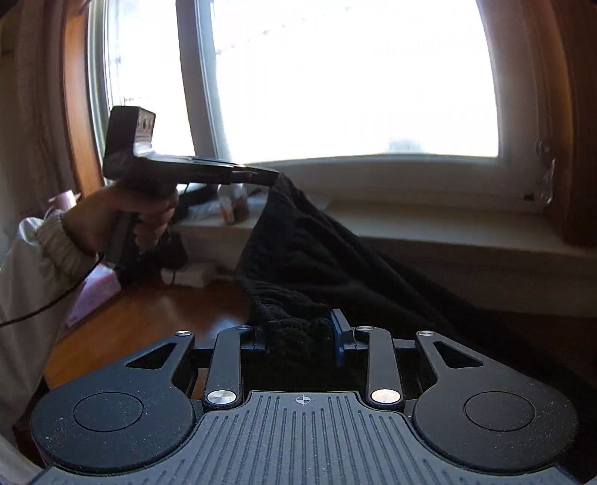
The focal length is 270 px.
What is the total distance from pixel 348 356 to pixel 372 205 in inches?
17.35

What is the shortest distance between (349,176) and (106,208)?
16.37 inches

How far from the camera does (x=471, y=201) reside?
16.36 inches

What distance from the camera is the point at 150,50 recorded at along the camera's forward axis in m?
0.70

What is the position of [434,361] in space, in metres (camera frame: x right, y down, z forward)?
(0.039, 0.032, 0.067)

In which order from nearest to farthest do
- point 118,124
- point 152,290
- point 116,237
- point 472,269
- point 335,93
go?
point 118,124, point 116,237, point 472,269, point 335,93, point 152,290

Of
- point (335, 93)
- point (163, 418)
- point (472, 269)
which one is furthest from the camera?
point (335, 93)

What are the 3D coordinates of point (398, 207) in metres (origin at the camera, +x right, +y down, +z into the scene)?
(0.177, -0.067, 0.467)

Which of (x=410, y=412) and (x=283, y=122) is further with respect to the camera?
(x=283, y=122)

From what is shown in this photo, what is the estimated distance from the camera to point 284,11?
43.0cm

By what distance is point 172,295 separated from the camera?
1.814 feet

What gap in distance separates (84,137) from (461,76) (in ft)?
4.76

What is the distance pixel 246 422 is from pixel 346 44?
1.858ft

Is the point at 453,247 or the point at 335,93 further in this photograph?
the point at 335,93

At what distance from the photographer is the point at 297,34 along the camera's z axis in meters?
0.45

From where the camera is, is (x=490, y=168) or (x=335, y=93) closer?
(x=490, y=168)

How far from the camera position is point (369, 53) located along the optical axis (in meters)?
0.41

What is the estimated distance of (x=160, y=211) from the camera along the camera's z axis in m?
0.30

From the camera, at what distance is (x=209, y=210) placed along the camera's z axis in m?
0.59

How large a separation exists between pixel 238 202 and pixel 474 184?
1.401ft

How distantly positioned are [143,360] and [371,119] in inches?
20.26

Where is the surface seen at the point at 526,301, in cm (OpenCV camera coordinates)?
(36.4, 8.8, 32.8)

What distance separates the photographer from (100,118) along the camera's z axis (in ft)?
3.17
